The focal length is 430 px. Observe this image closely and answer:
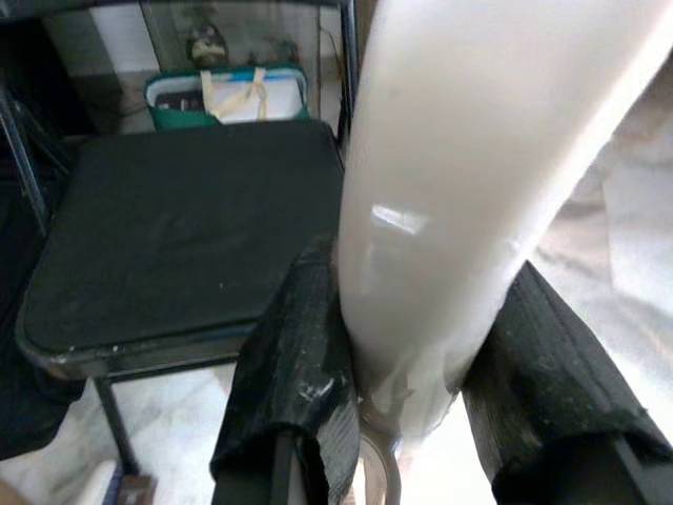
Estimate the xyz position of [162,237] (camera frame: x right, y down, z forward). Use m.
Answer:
(-0.200, -0.010, 0.485)

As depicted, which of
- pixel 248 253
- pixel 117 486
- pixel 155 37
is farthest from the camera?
pixel 155 37

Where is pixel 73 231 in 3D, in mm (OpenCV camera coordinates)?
(-306, -16, 490)

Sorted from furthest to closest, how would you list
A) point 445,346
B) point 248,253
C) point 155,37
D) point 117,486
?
point 155,37 → point 117,486 → point 248,253 → point 445,346

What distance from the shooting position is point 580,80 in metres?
0.060

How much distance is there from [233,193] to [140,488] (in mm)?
498

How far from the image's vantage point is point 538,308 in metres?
0.061

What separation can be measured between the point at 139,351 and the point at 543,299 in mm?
414

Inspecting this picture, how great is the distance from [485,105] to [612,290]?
1.067 meters

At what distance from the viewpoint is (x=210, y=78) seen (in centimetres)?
98.8

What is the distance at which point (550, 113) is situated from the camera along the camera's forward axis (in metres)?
0.061

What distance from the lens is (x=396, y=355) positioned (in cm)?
6.2

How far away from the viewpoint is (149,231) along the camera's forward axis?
1.608 feet

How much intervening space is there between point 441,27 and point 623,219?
48.91 inches

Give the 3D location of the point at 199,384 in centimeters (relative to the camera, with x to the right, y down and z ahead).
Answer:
(-26.2, 26.1, 80.1)

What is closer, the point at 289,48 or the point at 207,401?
the point at 207,401

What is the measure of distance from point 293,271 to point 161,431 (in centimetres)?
81.0

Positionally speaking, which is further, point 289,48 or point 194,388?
point 289,48

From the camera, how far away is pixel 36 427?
2.302 feet

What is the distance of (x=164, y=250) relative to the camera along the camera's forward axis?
0.471m

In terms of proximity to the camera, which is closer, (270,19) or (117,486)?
(117,486)

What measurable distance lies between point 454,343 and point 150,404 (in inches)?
33.35

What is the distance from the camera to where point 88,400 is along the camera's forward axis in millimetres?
780
